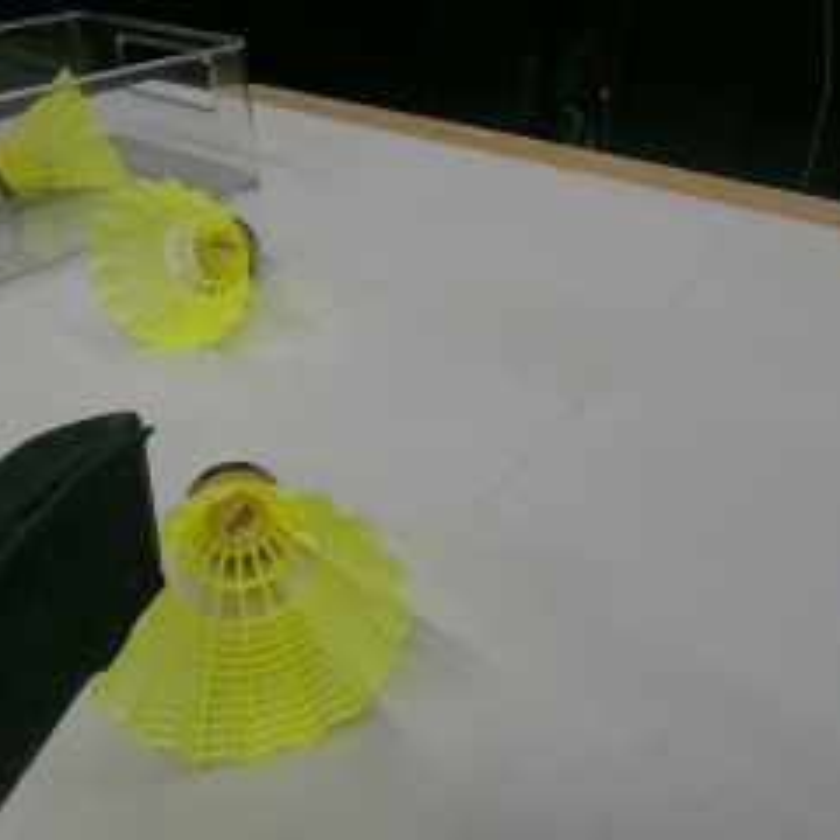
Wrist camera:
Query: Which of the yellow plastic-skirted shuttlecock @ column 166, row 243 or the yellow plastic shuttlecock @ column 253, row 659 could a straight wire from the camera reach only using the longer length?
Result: the yellow plastic-skirted shuttlecock
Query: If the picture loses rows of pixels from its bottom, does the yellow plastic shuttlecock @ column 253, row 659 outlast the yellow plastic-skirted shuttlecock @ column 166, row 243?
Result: no
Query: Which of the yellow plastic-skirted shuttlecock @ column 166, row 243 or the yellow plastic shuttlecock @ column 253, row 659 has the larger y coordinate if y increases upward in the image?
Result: the yellow plastic-skirted shuttlecock
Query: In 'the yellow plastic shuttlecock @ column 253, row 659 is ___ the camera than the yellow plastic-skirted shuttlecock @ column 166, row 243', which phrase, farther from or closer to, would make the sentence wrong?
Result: farther from
